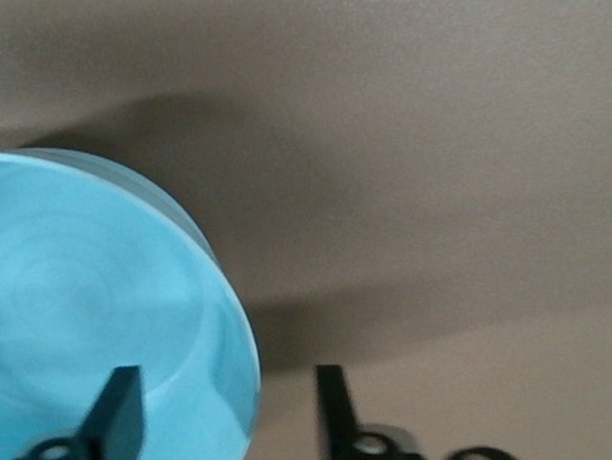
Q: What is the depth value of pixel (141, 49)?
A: About 15.4 cm.
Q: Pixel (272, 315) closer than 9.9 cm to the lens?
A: No.
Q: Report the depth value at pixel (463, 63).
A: About 16.3 cm.
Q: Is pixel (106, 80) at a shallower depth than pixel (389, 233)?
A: Yes.
